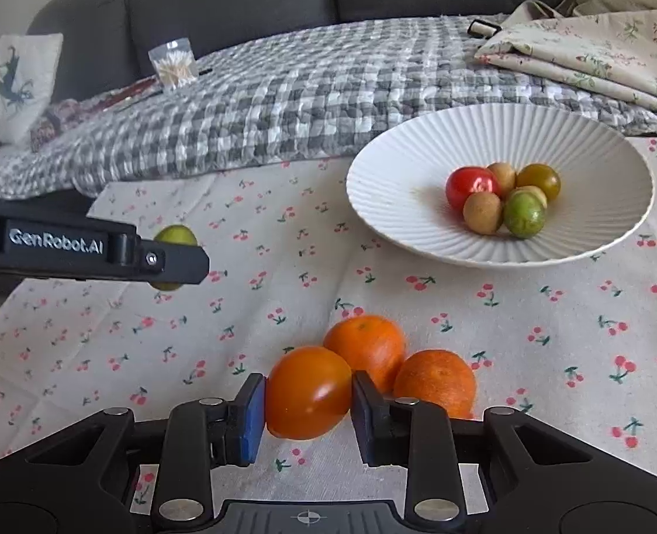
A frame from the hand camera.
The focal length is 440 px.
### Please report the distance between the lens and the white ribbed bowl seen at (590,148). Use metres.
0.282

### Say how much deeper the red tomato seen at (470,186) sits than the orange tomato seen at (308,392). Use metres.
0.150

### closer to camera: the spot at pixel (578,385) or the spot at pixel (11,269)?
spot at pixel (11,269)

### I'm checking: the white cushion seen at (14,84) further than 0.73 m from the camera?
yes

